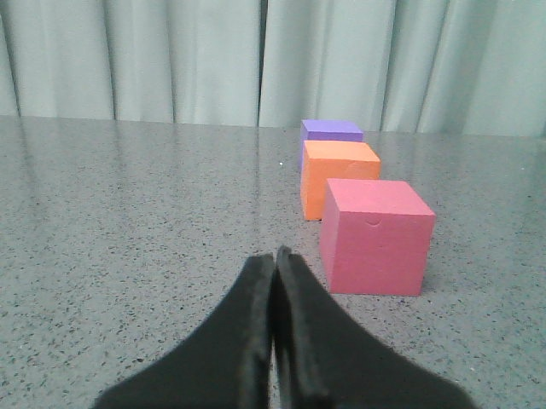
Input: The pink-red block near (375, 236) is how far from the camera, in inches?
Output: 10.3 in
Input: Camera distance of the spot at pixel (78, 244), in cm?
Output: 32.2 cm
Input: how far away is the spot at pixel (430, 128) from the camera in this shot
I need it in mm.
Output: 730 mm
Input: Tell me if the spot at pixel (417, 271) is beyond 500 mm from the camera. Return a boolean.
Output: false
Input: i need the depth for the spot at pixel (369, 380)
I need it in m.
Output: 0.063 m
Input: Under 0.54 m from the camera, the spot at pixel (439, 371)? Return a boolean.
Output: true
